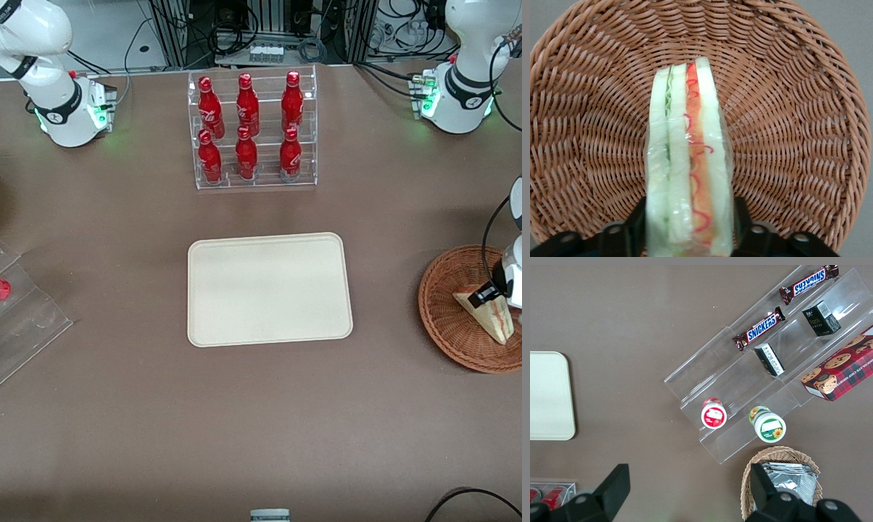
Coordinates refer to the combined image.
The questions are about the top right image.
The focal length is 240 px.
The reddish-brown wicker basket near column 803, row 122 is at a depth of 222 mm.
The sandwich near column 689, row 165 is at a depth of 144 mm.
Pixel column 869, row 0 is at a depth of 218 mm.
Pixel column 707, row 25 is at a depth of 206 mm.
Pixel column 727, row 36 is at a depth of 210 mm.
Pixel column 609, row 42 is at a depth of 206 mm.
